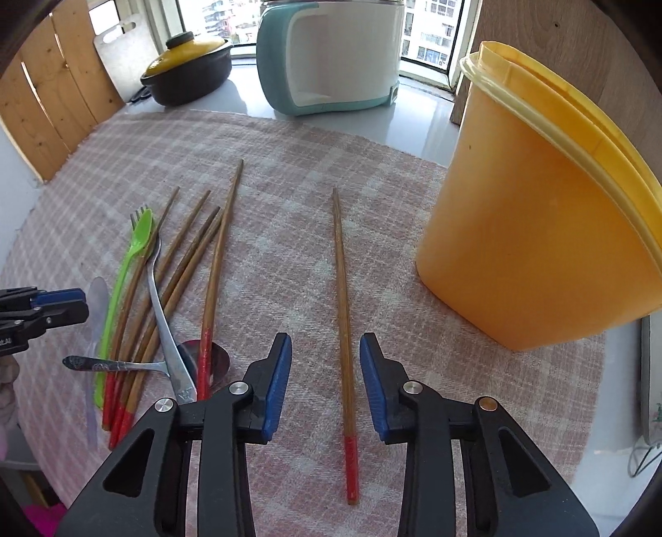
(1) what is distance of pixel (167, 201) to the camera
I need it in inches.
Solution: 7.9 inches
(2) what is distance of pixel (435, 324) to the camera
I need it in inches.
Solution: 6.0 inches
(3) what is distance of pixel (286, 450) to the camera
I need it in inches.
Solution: 4.8 inches
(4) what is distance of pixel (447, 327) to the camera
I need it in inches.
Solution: 5.9 inches
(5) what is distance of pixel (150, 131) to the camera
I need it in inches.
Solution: 10.4 inches
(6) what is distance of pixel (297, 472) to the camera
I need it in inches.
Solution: 4.5 inches
